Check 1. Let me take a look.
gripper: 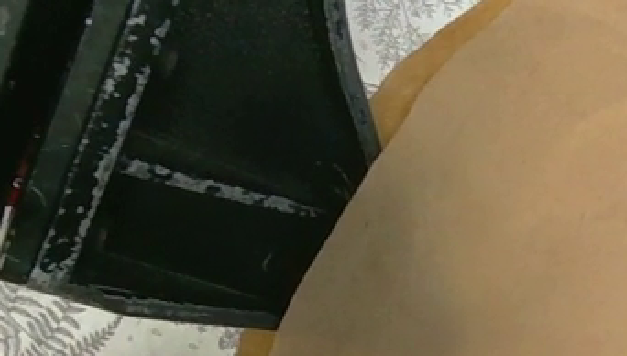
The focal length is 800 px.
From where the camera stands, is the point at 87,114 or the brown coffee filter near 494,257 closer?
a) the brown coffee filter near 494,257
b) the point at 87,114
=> b
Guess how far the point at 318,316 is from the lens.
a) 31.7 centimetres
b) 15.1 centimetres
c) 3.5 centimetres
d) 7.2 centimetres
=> b
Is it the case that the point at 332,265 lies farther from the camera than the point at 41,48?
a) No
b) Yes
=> b
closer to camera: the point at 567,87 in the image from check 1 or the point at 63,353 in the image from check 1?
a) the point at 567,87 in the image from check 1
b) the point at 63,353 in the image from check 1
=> a
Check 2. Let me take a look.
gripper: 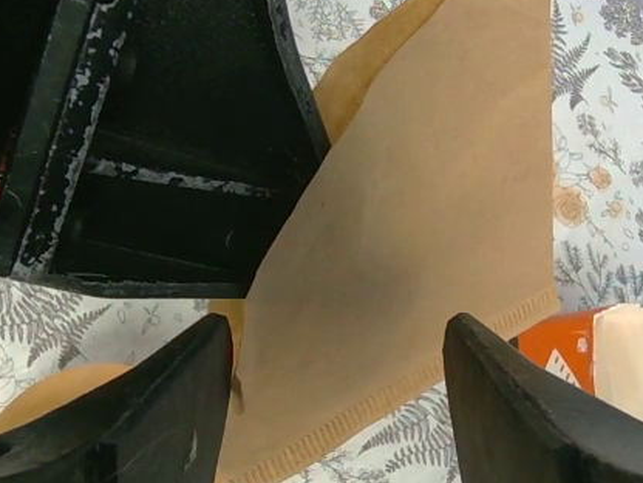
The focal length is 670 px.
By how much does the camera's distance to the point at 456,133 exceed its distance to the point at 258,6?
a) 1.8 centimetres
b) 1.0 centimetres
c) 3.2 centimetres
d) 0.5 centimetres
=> c
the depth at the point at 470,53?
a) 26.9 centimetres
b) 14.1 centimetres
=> b
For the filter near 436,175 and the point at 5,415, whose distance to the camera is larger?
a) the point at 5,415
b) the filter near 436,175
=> a
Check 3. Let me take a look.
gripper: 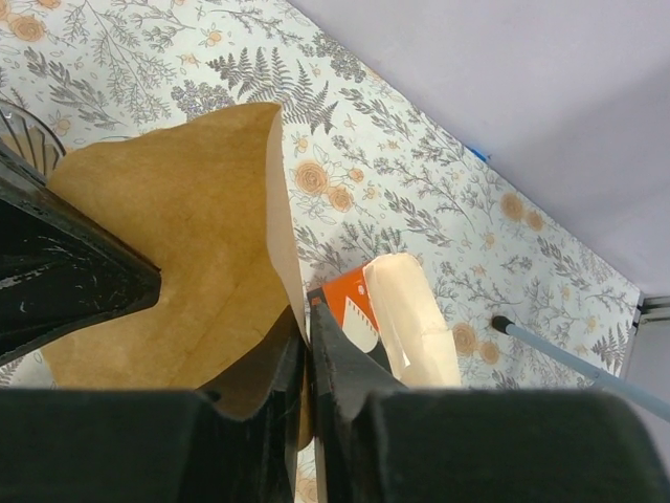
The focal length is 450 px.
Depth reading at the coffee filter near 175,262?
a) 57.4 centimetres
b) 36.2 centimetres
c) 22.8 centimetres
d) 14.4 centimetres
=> d
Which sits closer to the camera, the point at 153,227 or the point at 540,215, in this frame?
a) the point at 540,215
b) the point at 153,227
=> b
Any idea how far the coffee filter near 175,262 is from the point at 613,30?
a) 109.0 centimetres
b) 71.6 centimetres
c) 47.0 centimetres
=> c
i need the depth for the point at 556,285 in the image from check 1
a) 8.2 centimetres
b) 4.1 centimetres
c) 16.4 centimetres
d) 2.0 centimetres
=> c
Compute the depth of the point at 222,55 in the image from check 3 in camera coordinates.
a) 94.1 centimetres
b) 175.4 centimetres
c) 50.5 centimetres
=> c
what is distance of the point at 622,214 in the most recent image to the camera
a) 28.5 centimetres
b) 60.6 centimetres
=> b
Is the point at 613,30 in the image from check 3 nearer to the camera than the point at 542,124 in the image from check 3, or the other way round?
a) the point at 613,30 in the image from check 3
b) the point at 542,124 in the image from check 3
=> a
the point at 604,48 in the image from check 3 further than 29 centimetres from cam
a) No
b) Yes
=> b
